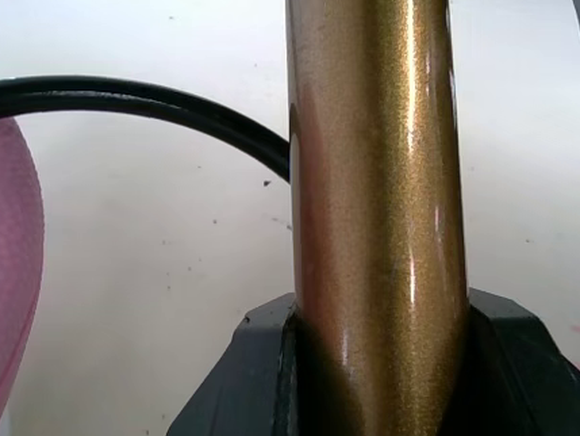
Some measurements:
| the hand pump at (376, 159) z-depth | 0.074 m. |
| the surface at (454, 267) camera range | 0.074 m. |
| more remote of the surface at (546, 275) and the surface at (427, 94) | The surface at (546, 275). |
| the surface at (518, 400) depth estimate | 0.058 m. |
